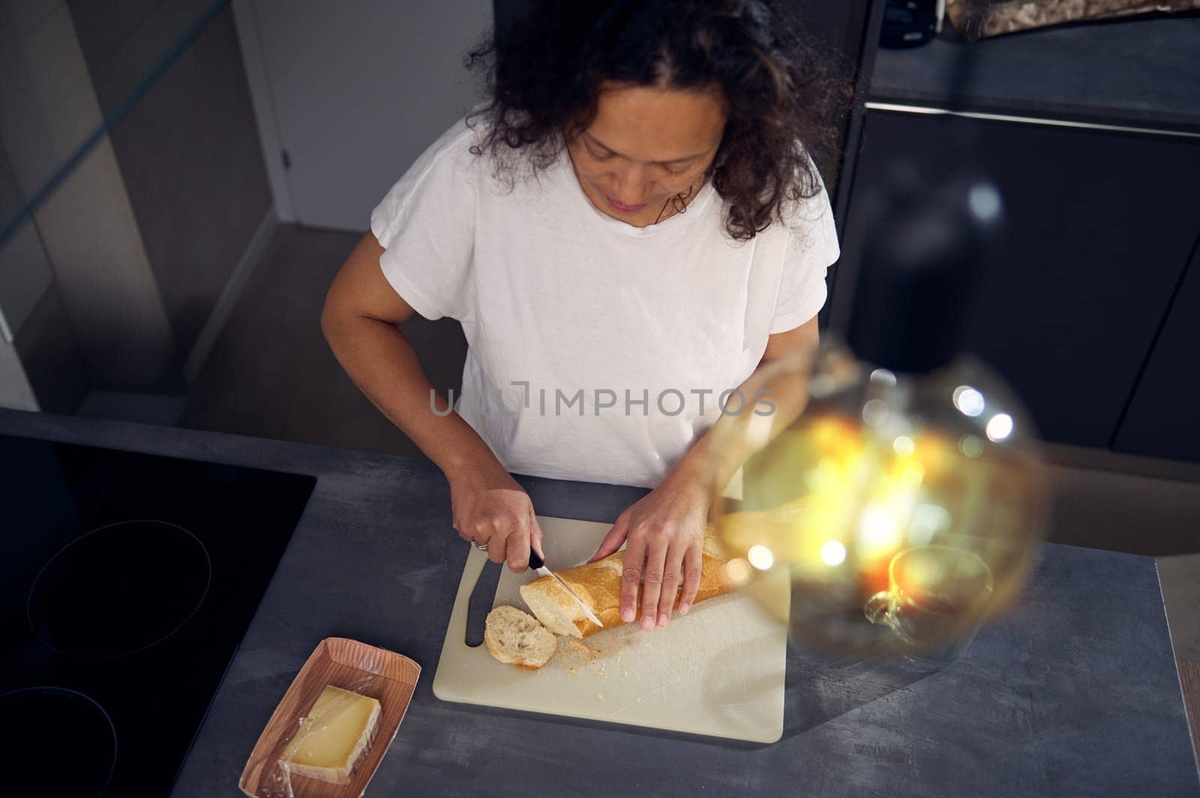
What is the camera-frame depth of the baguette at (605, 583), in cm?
103.3
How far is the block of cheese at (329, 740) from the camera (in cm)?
90.3
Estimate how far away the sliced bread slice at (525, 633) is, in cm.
100.0
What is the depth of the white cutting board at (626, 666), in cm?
98.3
